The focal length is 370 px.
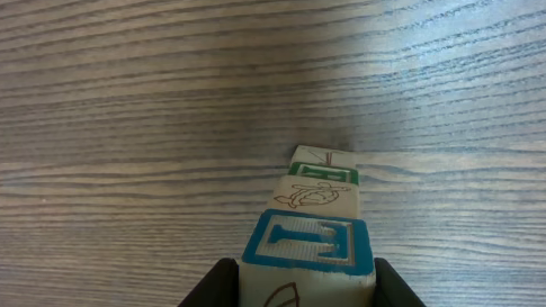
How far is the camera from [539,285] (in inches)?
7.60

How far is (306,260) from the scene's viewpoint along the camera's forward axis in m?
0.083

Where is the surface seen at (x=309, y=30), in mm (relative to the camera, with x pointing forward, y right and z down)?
(181, 18, -61)

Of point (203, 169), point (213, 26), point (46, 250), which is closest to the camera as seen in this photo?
point (213, 26)

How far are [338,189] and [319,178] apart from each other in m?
0.012

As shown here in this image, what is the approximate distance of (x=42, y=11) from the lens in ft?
0.684

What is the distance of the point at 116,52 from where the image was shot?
20.6cm

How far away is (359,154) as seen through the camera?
19.4 cm

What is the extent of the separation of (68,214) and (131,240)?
4.6 centimetres

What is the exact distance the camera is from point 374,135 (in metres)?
0.189

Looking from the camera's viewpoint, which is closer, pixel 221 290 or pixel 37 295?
pixel 221 290

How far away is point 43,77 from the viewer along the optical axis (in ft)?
0.721

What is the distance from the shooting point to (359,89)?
0.184 meters

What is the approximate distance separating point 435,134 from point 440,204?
0.039 meters

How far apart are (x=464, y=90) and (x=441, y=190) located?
0.053 metres

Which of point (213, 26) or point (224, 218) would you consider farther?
point (224, 218)

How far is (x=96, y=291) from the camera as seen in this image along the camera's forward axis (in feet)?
0.850

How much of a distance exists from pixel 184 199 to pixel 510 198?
18.2 centimetres

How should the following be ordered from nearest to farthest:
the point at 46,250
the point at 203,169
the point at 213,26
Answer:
1. the point at 213,26
2. the point at 203,169
3. the point at 46,250

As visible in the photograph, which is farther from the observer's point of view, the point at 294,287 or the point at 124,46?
the point at 124,46

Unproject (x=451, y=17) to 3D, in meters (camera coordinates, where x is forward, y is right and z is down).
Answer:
(0.166, 0.084, -0.064)

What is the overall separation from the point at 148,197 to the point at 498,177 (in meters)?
0.198

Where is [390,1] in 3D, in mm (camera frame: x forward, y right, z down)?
(170, 56, -72)
